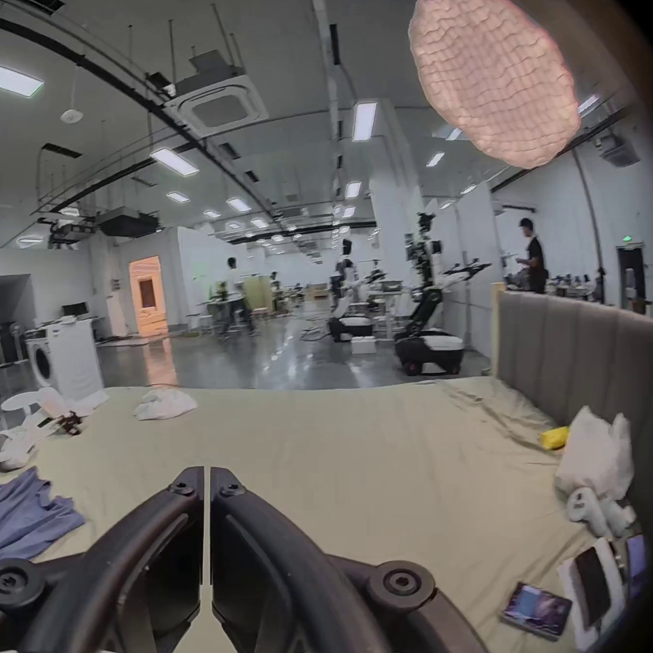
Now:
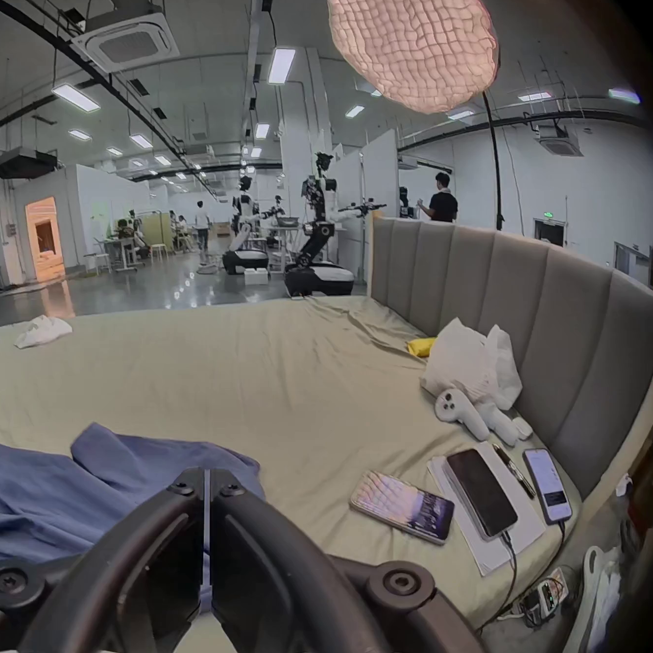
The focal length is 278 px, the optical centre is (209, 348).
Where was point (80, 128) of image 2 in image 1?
[179, 191]
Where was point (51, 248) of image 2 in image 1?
[152, 304]
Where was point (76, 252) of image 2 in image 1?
[178, 311]
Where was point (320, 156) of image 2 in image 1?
[421, 216]
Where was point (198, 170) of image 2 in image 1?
[293, 232]
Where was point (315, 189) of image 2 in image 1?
[421, 253]
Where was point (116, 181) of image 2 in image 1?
[216, 243]
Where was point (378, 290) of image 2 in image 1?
[505, 370]
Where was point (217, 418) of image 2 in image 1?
[380, 534]
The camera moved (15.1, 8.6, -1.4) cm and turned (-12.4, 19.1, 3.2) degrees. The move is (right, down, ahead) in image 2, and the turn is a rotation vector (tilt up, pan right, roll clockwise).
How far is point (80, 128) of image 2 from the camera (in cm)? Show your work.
In image 1: (179, 191)
Lens distortion: too large to triangulate
Depth by eye ≈ 524.6 cm
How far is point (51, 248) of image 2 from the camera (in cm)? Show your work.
In image 1: (152, 304)
Lens distortion: too large to triangulate
Depth by eye ≈ 649.6 cm
